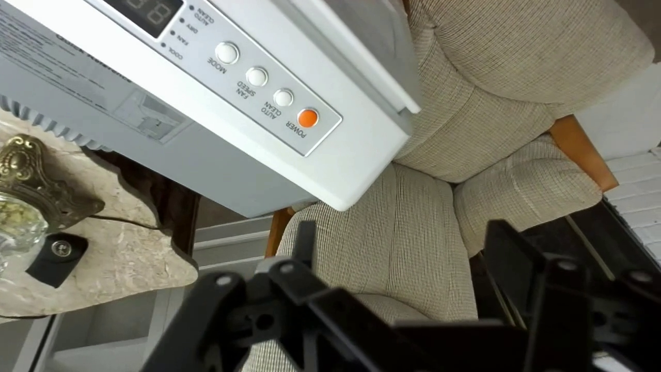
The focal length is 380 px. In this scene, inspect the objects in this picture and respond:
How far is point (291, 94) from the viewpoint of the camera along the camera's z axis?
283mm

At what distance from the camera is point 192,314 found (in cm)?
9.6

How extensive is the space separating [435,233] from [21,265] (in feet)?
2.888

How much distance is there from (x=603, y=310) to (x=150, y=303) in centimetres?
168.1

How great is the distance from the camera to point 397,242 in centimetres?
83.4

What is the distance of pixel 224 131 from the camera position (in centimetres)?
28.7

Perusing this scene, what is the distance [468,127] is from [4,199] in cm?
86.4

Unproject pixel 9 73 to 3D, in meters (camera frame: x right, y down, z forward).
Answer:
(-0.235, -0.083, 0.276)

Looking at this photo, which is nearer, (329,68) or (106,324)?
(329,68)

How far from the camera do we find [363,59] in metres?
0.295

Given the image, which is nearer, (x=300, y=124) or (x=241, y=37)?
(x=241, y=37)

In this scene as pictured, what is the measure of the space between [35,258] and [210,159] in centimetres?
62.2

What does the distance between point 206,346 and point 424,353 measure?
4.8 cm

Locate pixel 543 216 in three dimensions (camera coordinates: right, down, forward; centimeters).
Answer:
(47.6, 6.3, 85.7)

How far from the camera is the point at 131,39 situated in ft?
0.764

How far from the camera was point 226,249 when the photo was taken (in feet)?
5.192

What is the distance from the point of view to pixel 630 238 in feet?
4.718

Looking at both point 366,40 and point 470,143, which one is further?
point 470,143

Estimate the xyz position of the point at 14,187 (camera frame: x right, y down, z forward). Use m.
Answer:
(-0.470, -0.001, 0.560)

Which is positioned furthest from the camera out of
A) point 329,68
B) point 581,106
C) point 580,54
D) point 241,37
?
point 581,106

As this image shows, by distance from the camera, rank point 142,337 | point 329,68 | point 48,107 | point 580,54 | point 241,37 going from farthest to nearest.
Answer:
point 142,337, point 580,54, point 48,107, point 329,68, point 241,37

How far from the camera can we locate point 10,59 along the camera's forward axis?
26.4 cm

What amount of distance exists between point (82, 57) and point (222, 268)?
54.32 inches
